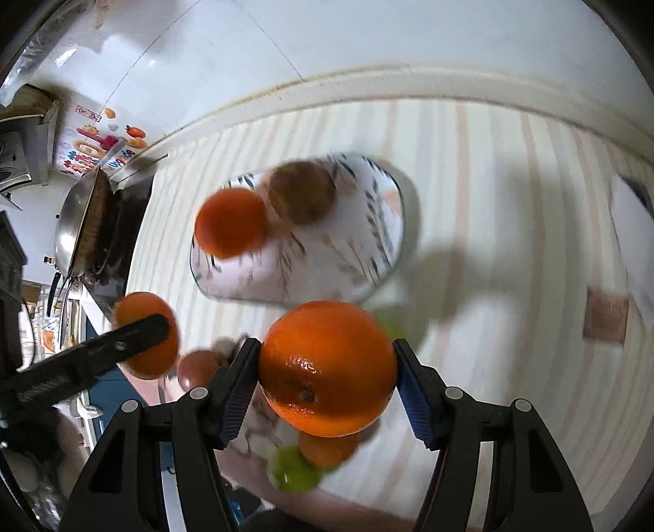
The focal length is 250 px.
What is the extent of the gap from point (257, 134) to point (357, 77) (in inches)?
7.19

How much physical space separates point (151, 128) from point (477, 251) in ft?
2.091

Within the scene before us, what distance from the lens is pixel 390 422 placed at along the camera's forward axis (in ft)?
0.659

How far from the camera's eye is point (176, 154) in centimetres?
45.9

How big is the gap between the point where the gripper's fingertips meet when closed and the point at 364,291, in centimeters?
8.6

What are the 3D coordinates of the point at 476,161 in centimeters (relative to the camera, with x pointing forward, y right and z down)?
(20.4, 15.5, -11.9)

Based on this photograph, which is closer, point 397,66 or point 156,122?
point 397,66

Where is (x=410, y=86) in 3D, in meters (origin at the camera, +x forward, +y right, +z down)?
(0.227, 0.103, -0.231)

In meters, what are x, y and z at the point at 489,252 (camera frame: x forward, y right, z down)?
(0.191, 0.146, -0.023)

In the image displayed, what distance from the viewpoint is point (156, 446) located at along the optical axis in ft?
0.184

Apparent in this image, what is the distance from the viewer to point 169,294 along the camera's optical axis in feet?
1.210

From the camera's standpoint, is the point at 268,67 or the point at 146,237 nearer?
the point at 268,67

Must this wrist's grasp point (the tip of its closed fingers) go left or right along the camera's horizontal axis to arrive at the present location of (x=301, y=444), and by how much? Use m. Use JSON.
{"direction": "left", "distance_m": 0.022}

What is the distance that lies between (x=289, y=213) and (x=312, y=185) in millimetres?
32

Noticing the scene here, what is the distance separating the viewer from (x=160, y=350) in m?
0.127

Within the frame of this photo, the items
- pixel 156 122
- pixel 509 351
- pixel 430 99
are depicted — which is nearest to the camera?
pixel 509 351

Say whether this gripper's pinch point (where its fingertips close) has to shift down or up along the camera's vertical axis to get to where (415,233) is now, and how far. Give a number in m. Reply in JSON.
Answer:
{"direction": "up", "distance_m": 0.078}

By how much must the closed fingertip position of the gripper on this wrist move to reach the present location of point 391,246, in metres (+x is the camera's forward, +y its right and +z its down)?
(0.076, 0.054, -0.063)

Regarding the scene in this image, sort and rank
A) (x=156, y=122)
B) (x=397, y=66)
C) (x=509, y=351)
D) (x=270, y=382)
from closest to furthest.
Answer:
(x=270, y=382)
(x=509, y=351)
(x=397, y=66)
(x=156, y=122)

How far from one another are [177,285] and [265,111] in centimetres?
31.3

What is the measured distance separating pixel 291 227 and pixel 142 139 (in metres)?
0.531

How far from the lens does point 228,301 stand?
304 mm

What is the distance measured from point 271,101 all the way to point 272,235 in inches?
8.58

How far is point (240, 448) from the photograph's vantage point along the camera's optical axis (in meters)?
0.262

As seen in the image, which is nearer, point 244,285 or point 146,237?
point 244,285

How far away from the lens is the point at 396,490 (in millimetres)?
180

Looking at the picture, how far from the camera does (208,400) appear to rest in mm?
68
